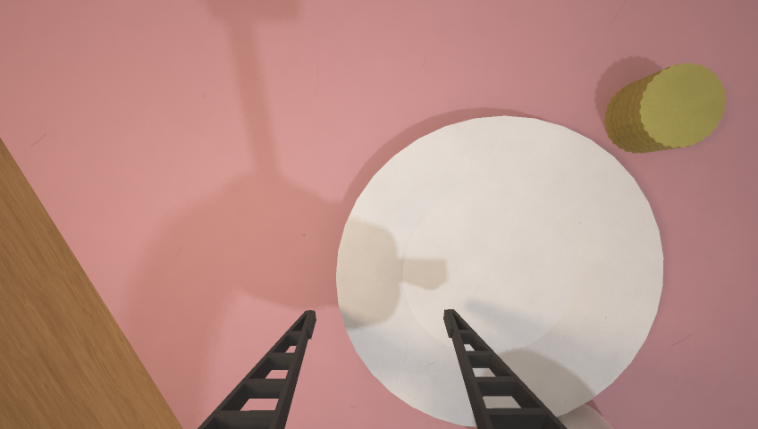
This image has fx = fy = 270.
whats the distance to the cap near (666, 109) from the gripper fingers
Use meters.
Something like 0.195 m.
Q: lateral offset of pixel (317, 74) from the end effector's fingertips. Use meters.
From here, 0.040 m to the left.
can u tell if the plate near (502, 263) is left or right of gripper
Right, no doubt.
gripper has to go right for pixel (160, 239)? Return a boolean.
False
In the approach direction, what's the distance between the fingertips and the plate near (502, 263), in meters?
0.027 m.
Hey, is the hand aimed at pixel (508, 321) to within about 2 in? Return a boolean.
False
